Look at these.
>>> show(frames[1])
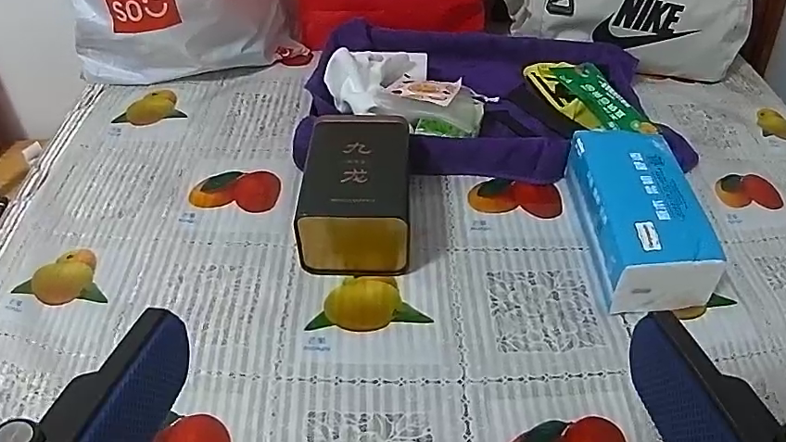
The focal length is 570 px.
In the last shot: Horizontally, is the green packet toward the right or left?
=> Right.
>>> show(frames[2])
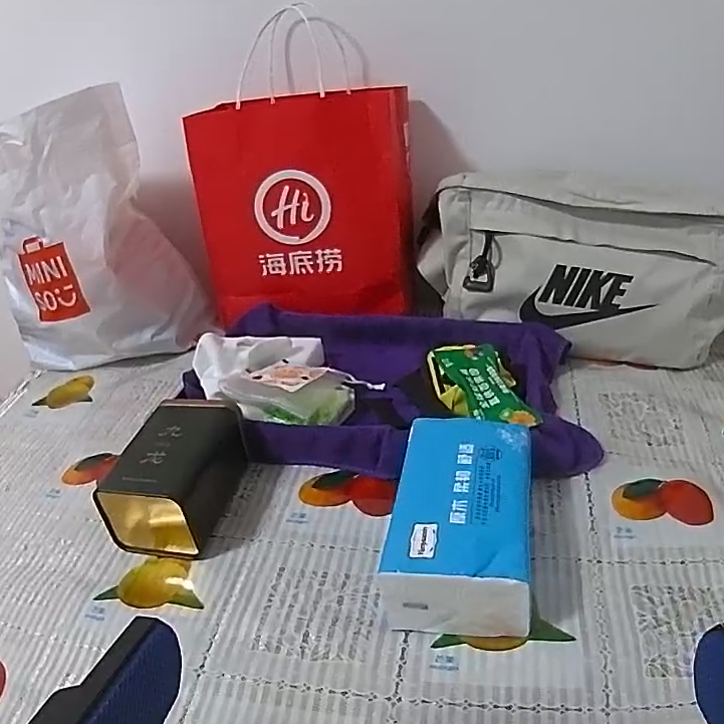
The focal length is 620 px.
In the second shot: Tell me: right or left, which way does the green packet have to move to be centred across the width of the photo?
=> Left.
